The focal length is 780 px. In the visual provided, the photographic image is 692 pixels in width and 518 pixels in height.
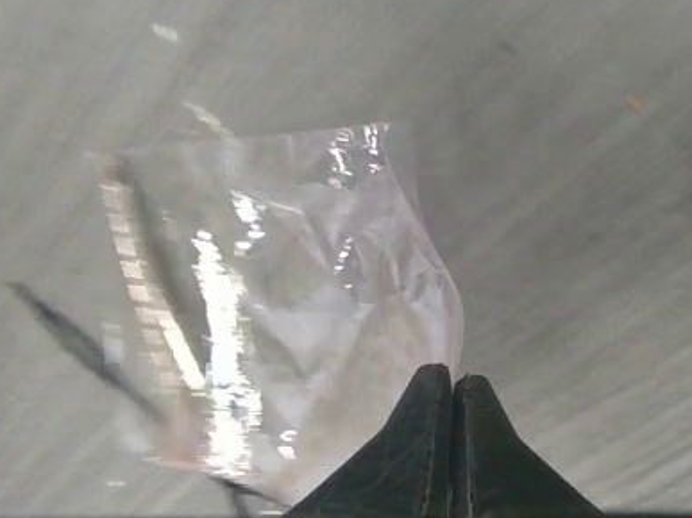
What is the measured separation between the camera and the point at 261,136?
7.74 inches

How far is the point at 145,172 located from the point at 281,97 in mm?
48

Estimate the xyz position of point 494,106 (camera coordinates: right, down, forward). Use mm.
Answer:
(32, -33, 166)

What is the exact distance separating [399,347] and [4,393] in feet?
0.49

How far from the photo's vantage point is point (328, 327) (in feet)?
0.66

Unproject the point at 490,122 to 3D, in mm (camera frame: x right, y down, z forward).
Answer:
(32, -30, 167)

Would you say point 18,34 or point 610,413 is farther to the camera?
point 18,34

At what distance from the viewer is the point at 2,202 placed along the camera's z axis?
0.808 feet

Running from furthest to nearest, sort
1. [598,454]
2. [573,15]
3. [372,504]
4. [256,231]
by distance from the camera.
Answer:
[256,231], [598,454], [573,15], [372,504]

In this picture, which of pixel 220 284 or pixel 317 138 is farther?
pixel 220 284

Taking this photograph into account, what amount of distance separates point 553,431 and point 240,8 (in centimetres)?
12.5

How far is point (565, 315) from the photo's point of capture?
0.17 meters

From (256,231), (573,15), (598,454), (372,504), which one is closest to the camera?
(372,504)

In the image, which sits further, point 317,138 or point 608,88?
point 317,138

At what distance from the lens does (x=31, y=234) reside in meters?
0.24

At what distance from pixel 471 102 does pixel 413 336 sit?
0.192 ft

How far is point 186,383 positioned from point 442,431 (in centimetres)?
13.8

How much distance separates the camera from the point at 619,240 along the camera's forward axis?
0.526 ft

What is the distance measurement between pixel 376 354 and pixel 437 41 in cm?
7.8

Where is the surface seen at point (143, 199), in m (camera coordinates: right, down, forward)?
(-0.053, -0.016, 0.220)

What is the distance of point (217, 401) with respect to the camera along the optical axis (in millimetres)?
228

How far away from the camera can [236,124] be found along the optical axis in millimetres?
199

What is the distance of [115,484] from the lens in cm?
26.2
